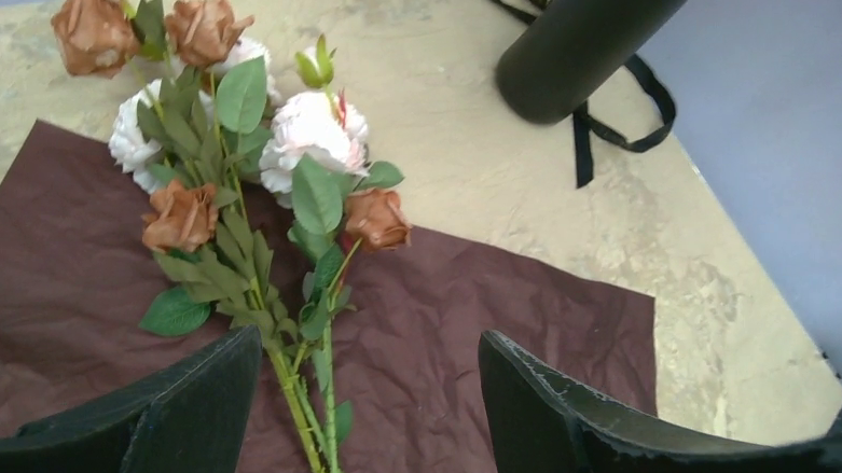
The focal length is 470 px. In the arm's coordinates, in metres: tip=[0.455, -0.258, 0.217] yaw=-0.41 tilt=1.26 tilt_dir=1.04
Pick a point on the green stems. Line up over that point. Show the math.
Green stems: pixel (307, 414)
Going straight down, the gripper lands at: (285, 398)
Gap right in the image: about 0.016 m
Gap up in the image: about -0.008 m
Image right, in the arm's axes = (cos(yaw), sin(yaw)) = (cos(-0.41), sin(-0.41)) = (0.917, -0.399)
Image up, in the arm's axes = (-sin(yaw), cos(yaw)) = (0.399, 0.917)
Move = gap right * image right + gap up * image up = 0.016 * (0.917, -0.399) + (-0.008) * (0.399, 0.917) = (0.011, -0.014) m
Target = tip + move = (0.455, -0.258) + (0.011, -0.014) = (0.466, -0.272) m
Length of the move = sqrt(0.011^2 + (-0.014)^2) = 0.018 m
Lined up already (within 0.02 m)? 0.018 < 0.02, so yes
